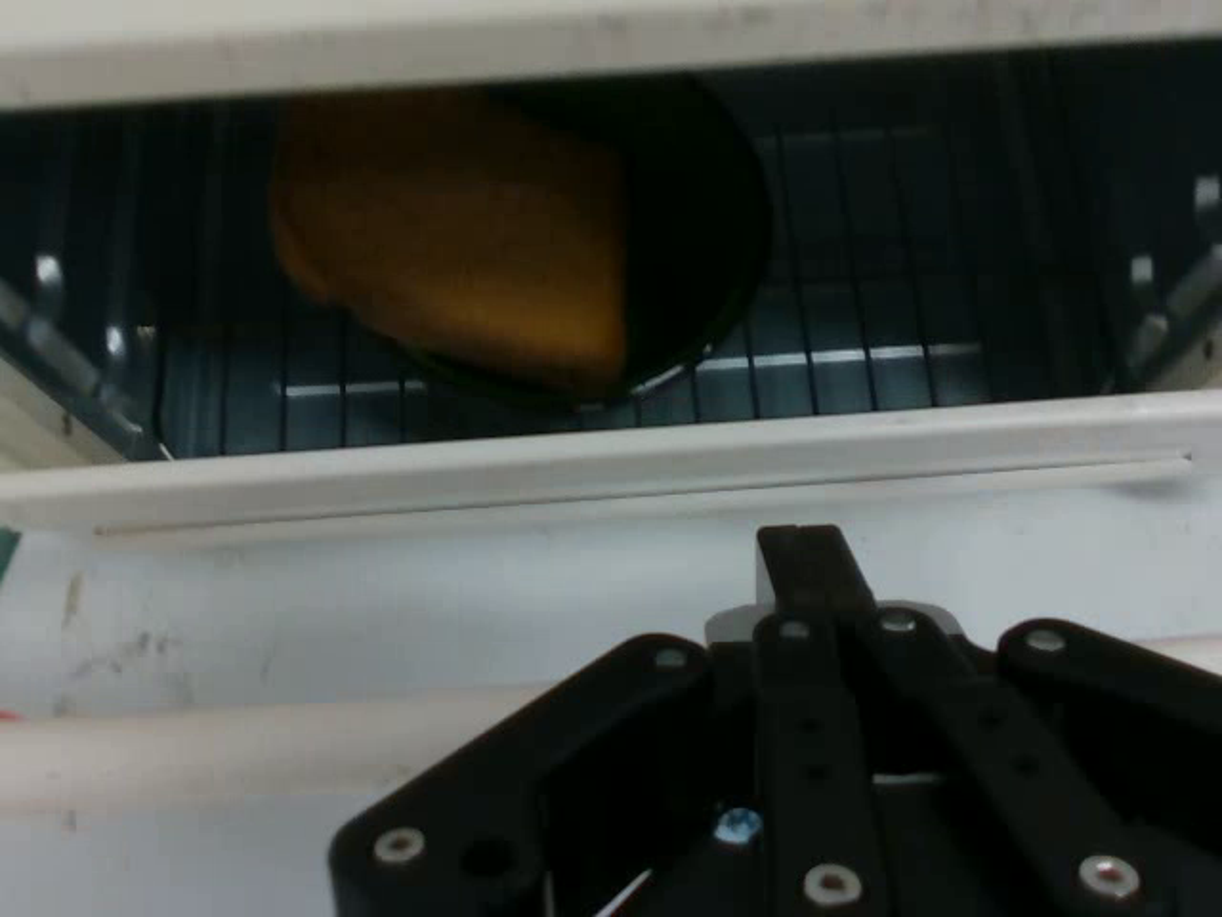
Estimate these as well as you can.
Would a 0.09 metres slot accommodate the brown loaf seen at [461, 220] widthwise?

Nope.

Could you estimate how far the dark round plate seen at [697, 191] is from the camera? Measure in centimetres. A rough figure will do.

45 centimetres.

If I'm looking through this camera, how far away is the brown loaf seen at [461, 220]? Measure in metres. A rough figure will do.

0.42 metres.

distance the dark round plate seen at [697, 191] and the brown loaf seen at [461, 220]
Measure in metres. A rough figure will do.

0.09 metres.

